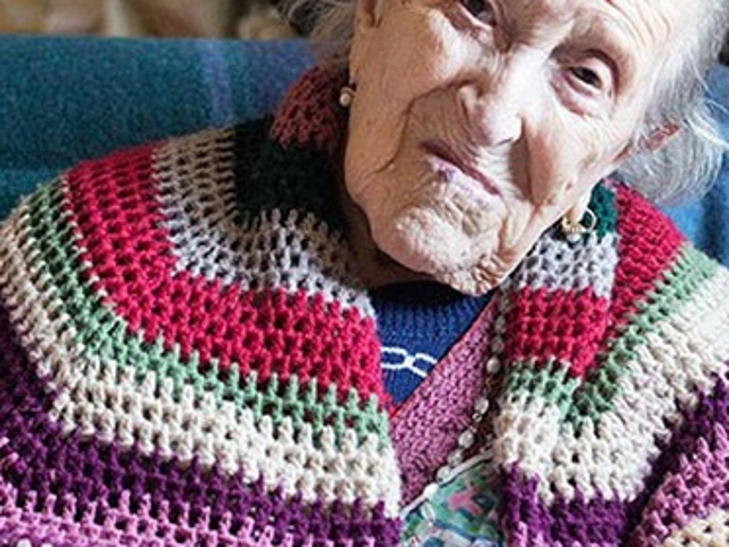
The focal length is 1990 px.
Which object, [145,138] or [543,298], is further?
[145,138]

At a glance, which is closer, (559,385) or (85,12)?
(559,385)

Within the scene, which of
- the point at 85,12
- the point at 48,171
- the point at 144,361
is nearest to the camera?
the point at 144,361

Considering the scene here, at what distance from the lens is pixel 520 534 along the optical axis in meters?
1.31

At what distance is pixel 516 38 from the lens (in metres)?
1.31

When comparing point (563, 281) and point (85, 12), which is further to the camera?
point (85, 12)

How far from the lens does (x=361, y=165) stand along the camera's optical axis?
4.38 ft

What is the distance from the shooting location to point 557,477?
1.32 meters

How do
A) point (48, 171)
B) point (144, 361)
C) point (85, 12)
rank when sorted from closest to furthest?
point (144, 361) < point (48, 171) < point (85, 12)

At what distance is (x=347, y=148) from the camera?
136 cm

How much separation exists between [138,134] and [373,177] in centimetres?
36

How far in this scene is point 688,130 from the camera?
4.98 feet

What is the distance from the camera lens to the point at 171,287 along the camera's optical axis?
51.6 inches

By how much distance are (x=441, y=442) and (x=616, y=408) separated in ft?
0.39

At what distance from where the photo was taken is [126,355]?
1276 mm

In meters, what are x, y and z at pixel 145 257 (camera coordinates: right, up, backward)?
(-0.15, 0.01, -1.32)

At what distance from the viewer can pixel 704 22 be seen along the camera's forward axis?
1428 mm

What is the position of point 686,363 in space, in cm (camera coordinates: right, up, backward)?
(22, -6, -136)

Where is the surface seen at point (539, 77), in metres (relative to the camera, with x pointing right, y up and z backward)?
(0.11, 0.13, -1.31)

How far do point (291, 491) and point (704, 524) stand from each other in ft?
0.91

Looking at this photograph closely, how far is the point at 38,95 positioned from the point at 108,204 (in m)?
0.30

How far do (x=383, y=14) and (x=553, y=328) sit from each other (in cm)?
24

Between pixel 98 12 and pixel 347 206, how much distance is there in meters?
1.90
